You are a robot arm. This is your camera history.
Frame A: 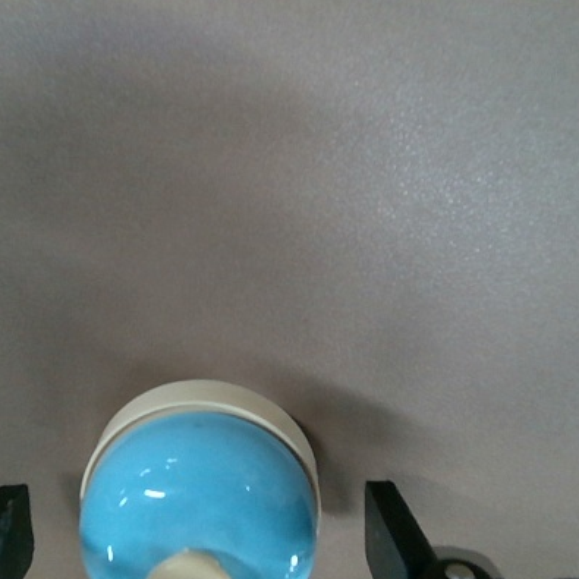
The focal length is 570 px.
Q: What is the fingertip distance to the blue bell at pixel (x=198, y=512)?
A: 1.8 in
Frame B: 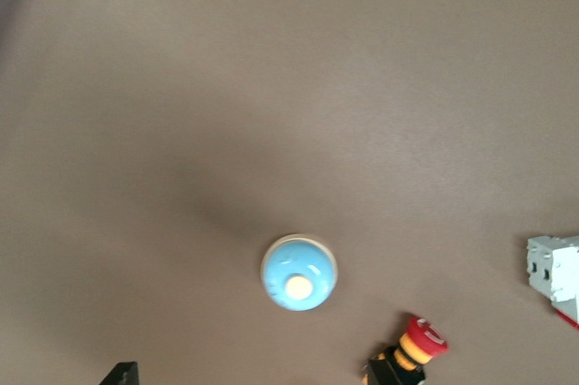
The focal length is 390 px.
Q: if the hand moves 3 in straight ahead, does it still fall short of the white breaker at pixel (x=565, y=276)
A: yes
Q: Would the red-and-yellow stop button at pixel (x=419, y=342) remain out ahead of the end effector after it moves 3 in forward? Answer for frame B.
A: yes
